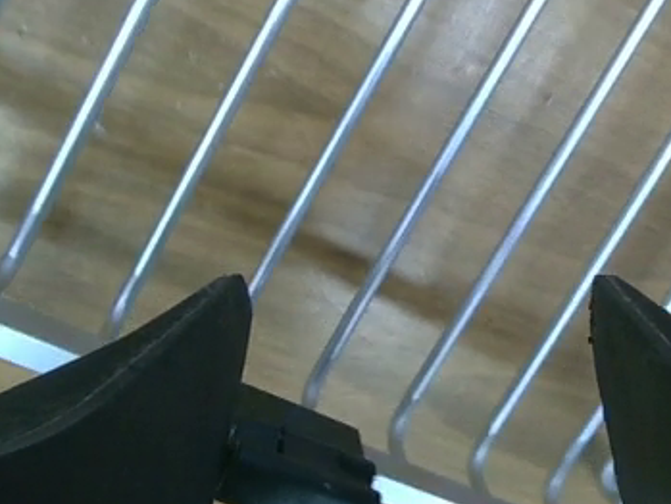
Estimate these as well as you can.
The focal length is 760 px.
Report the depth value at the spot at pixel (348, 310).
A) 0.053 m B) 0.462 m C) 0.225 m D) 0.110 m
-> C
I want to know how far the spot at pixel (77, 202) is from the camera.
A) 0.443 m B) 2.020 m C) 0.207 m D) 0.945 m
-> C
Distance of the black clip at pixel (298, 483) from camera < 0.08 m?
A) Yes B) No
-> B
